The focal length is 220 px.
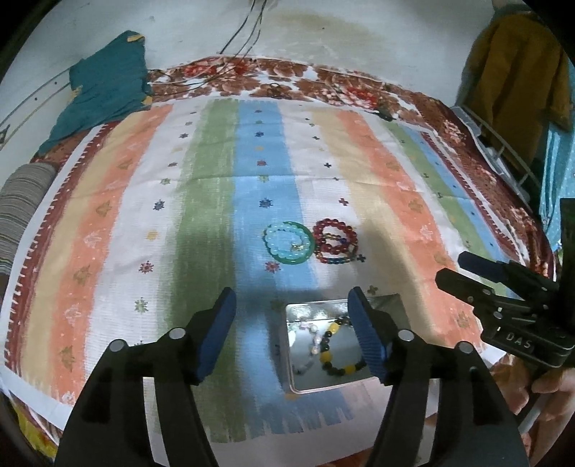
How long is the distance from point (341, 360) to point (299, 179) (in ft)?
1.047

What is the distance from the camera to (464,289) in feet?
0.408

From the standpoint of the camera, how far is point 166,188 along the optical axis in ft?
1.143

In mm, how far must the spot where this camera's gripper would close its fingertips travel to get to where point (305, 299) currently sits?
166

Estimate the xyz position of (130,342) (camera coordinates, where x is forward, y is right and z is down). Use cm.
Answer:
(20.0, -20.2, 13.2)

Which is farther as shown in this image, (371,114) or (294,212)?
(371,114)

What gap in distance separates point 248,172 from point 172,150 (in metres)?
0.193

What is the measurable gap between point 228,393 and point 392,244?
343 millimetres

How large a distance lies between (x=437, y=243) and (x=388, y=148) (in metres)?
0.334

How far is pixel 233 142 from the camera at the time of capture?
457mm

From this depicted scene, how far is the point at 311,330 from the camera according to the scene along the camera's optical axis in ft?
0.845

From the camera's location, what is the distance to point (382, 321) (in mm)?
85

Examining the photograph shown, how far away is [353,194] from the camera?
0.416 meters

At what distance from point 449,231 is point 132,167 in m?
0.723

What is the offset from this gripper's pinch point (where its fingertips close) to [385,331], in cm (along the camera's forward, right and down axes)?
(-5.2, 3.9, 0.4)

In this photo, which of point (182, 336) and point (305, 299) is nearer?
point (182, 336)

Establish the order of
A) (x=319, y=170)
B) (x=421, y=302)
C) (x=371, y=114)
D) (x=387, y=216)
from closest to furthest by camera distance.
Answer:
(x=421, y=302)
(x=387, y=216)
(x=319, y=170)
(x=371, y=114)

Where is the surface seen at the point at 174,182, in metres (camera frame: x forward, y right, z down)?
(0.360, -0.216, -0.102)

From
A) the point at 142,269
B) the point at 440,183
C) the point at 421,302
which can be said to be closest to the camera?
the point at 142,269

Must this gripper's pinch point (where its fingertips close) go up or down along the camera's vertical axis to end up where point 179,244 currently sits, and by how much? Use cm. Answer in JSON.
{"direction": "up", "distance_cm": 2.4}

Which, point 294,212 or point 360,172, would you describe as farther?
point 360,172

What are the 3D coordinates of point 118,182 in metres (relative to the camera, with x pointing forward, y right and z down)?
(0.338, -0.352, -0.112)

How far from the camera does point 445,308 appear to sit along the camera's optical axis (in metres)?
0.306

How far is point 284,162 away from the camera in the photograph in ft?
1.444

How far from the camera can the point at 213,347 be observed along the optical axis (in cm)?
8.1

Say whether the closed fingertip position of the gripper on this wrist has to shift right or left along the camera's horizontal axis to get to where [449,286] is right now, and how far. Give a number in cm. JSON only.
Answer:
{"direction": "right", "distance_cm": 12.2}

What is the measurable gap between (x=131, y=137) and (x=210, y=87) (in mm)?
359
